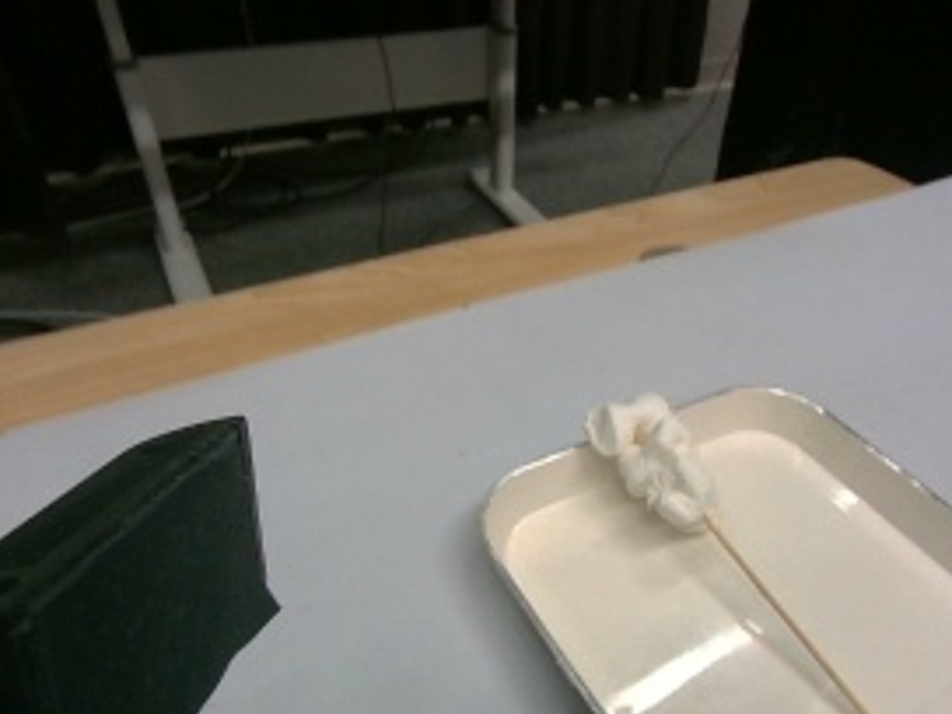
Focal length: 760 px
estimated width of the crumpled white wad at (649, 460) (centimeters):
3
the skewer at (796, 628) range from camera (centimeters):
24
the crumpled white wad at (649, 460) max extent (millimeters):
50
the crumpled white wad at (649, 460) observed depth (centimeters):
26
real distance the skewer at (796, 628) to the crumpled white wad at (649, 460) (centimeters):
7
